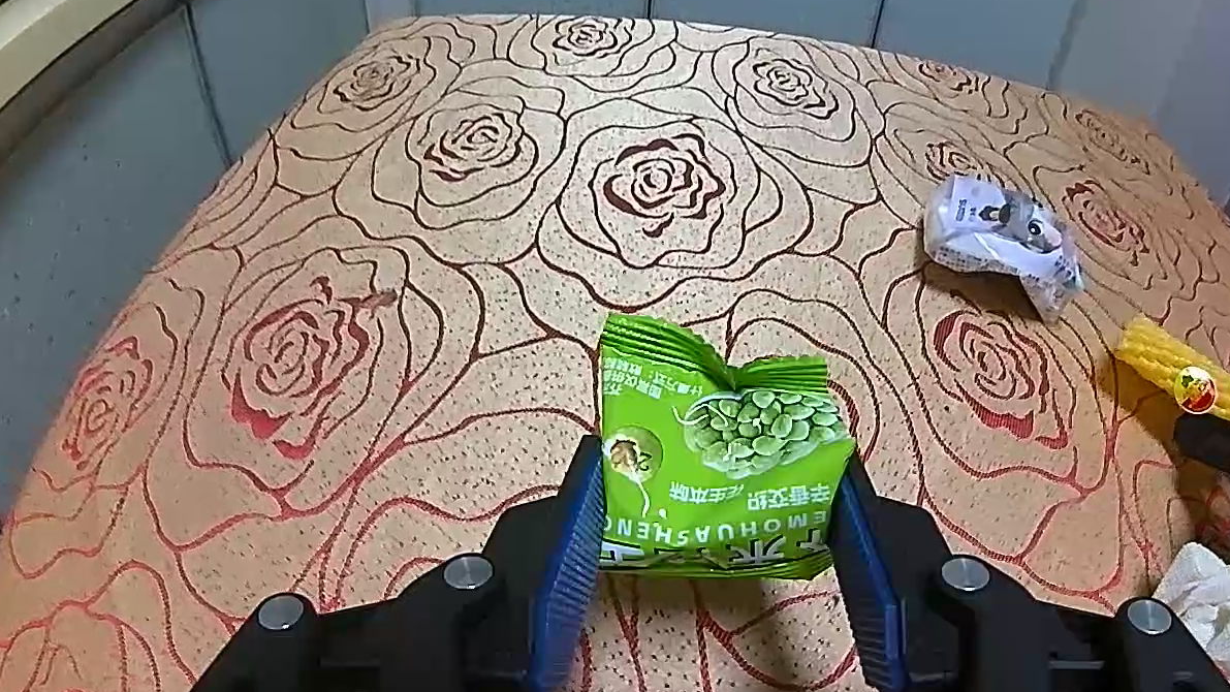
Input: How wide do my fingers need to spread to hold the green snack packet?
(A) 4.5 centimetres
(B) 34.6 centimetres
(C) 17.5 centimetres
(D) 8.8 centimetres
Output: A
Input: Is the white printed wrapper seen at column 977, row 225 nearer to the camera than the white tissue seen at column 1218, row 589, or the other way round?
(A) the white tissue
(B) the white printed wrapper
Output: A
